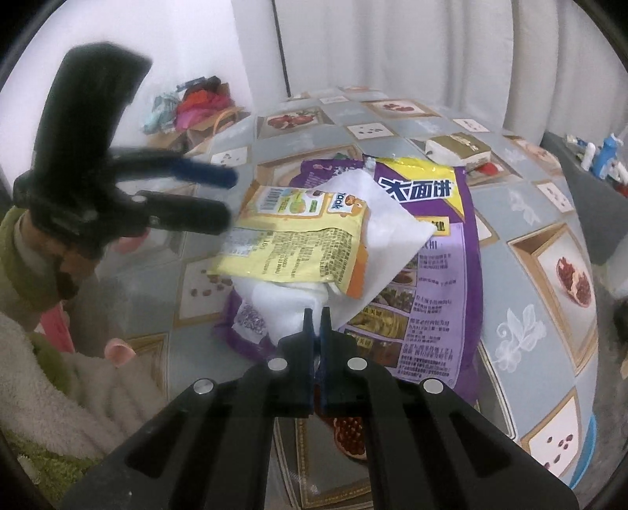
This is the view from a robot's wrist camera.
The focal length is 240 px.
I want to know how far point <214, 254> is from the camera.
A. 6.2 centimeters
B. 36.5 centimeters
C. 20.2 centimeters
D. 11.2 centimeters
C
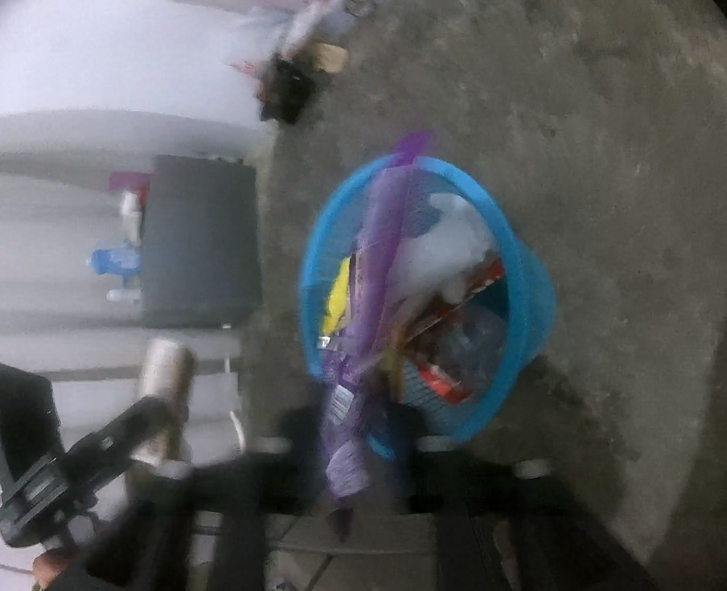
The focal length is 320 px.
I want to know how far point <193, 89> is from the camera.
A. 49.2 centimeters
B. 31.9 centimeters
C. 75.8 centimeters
C
